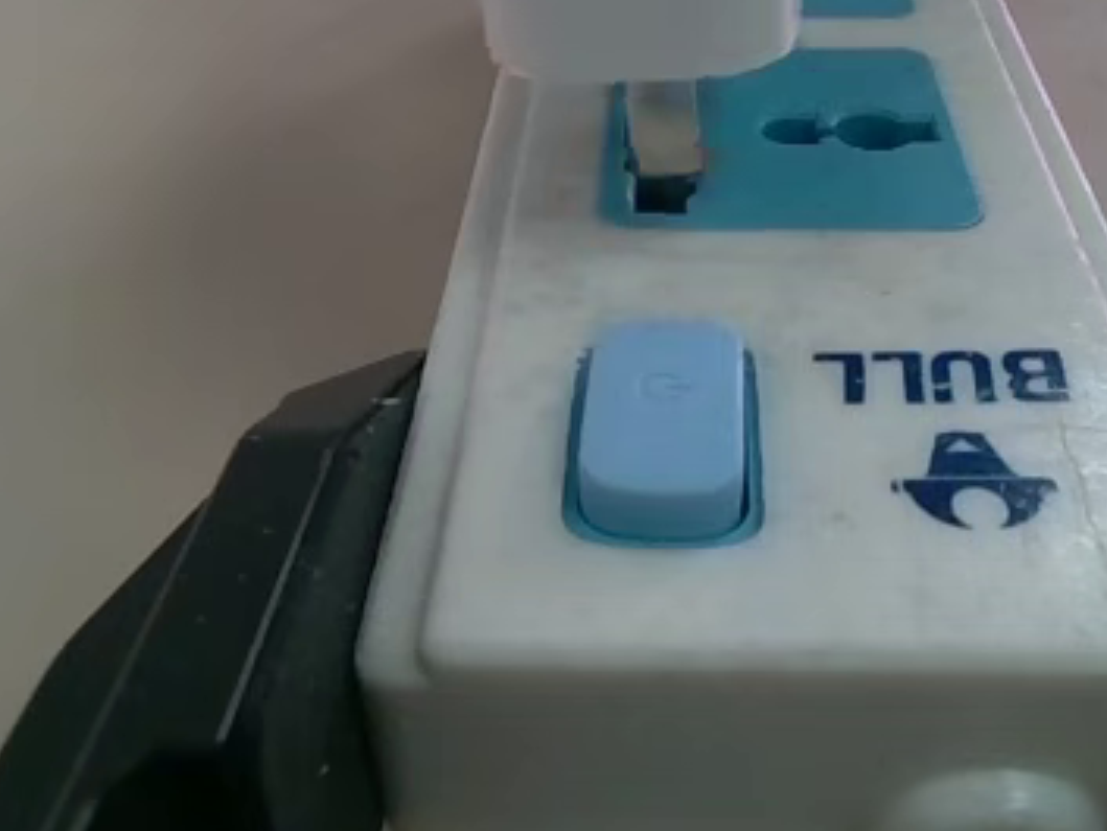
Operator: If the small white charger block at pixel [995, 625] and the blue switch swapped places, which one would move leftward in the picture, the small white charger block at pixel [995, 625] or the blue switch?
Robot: the small white charger block
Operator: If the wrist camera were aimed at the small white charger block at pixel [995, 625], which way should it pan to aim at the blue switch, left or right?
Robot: left
